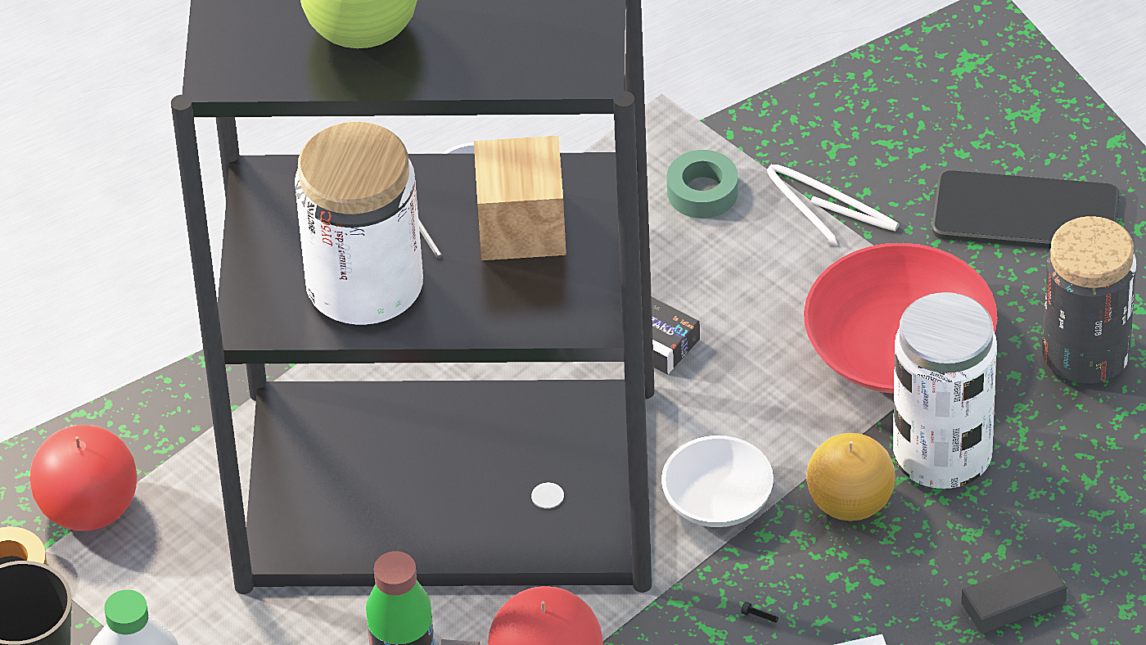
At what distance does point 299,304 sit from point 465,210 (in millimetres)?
146

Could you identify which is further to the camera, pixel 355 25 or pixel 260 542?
pixel 260 542

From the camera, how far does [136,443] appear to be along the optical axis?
13.447ft

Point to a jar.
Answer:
(1089, 299)

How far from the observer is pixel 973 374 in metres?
3.944

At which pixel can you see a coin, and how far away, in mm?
[548, 495], 4029 mm

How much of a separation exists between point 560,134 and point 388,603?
1.652 m

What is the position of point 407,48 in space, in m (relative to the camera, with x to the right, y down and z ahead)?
(-0.112, -0.186, 3.628)

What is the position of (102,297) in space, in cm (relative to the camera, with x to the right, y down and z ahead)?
(-46.6, -2.5, 530.8)

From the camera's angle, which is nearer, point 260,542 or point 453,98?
point 453,98

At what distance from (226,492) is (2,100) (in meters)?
1.653

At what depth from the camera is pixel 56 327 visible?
17.337 feet

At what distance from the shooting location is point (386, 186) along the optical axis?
12.188 ft

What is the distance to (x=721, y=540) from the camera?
13.178 ft

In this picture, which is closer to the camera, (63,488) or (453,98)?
(453,98)

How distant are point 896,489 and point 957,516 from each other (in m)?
0.052

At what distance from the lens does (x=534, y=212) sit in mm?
3808

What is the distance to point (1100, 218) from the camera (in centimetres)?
404.5

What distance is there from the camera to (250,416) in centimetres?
411.2
